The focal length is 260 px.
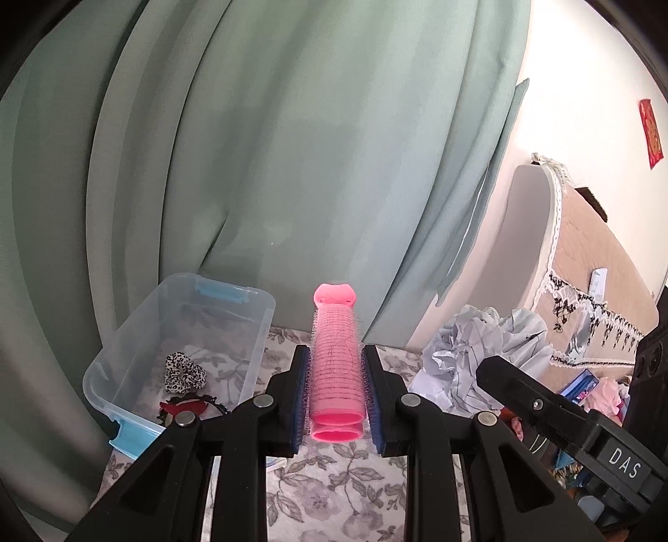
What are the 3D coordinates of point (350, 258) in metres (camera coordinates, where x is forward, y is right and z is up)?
(0.474, 0.036, 0.053)

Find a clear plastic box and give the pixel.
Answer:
(125, 354)

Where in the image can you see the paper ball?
(480,354)

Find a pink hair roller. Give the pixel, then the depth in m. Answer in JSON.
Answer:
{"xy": [336, 367], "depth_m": 0.106}

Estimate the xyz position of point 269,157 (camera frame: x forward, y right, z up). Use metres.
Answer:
(0.343, -0.094, 0.194)

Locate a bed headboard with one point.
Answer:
[584, 258]

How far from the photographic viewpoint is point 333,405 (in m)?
0.091

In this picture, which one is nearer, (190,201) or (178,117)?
(178,117)

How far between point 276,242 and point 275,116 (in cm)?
21.2

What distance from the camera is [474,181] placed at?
1.253 ft

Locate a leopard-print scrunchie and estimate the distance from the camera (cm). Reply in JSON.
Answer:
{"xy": [183, 372], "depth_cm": 37.4}

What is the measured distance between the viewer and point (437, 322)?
0.616 meters

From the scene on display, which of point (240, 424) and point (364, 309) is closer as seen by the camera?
point (240, 424)

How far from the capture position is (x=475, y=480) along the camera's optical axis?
47mm

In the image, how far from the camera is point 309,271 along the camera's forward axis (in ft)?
1.595

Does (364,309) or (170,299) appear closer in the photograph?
(170,299)

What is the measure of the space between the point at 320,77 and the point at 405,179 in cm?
21.7

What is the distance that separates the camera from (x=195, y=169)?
0.335m

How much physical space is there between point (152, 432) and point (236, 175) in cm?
38.9

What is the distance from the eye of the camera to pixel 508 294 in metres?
0.418

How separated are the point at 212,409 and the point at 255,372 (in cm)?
16.2

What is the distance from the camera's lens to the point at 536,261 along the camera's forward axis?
354mm

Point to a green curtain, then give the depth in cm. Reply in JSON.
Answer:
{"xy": [250, 146], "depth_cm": 35.6}
